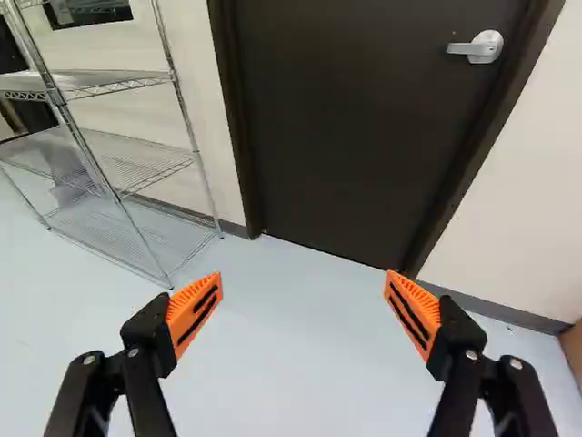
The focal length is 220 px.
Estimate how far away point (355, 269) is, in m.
1.225
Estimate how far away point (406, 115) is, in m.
0.775
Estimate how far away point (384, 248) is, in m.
1.138
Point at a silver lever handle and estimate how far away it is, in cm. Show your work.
Location: (476, 46)
Edge pixels: (472, 39), (481, 64)
Span in pixels = √((481 − 472)² + (64 − 39)²) = 27 px
Actual span ≈ 7.3 cm
Distance from the camera = focal length × actual span ÷ span in pixels = 220 × 7.3 ÷ 27 = 59.5 cm
